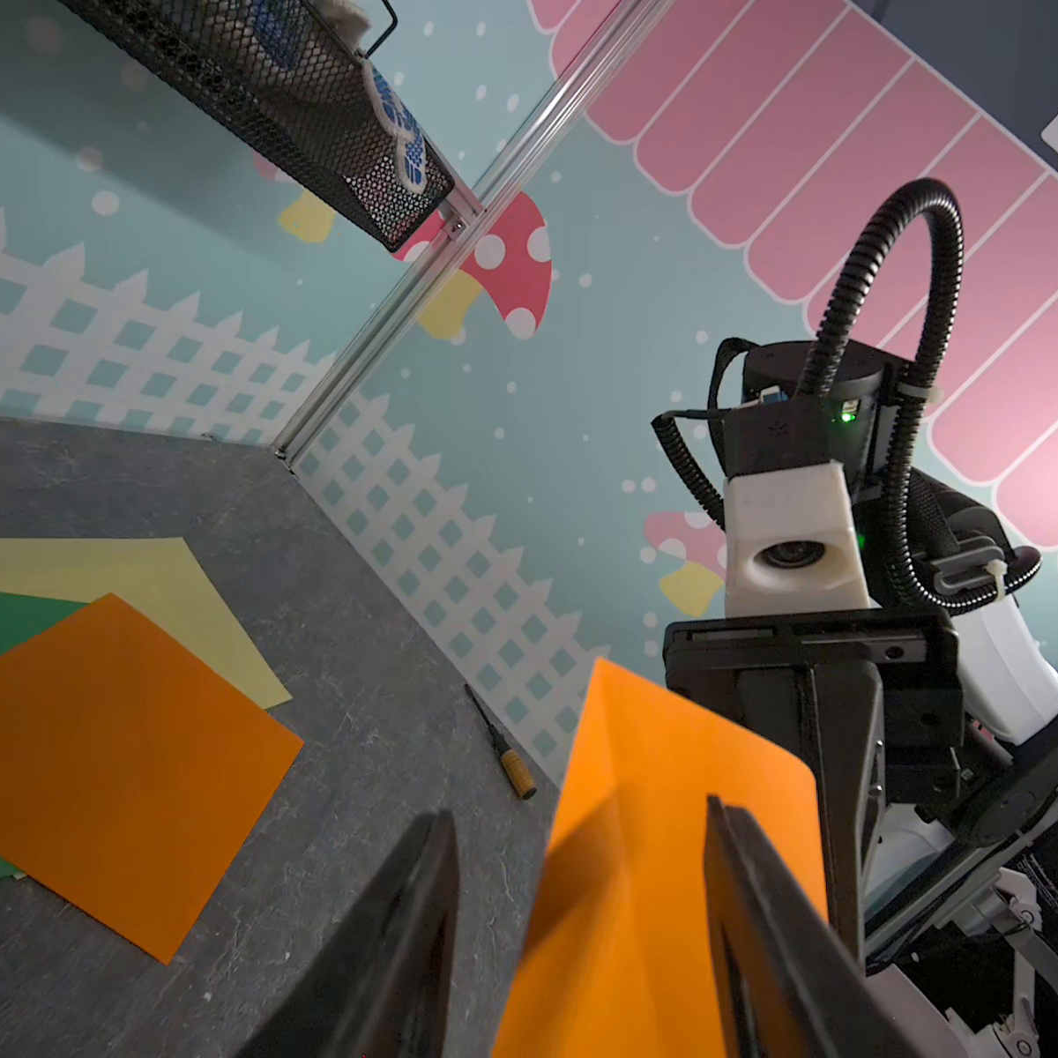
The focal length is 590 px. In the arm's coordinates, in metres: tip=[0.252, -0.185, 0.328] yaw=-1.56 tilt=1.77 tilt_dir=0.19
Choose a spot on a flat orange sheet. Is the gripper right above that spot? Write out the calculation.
Flat orange sheet: pixel (84, 770)
Spot straight below the gripper: (572, 847)
Gap right in the image ≈ -0.127 m
Gap up in the image ≈ 0.243 m
Image right, in the arm's axes = (cos(yaw), sin(yaw)) = (cos(-1.56), sin(-1.56)) = (0.011, -1.000)
Image up, in the arm's axes = (-sin(yaw), cos(yaw)) = (1.000, 0.011)
Move = gap right · image right + gap up · image up = -0.127 · (0.011, -1.000) + 0.243 · (1.000, 0.011) = (0.242, 0.130) m
Target = tip + move = (0.252, -0.185) + (0.242, 0.130) = (0.494, -0.055) m
Length of the move = √(0.242² + 0.130²) = 0.275 m
Lined up (within 0.02 m)? 0.275 ≥ 0.02, so no
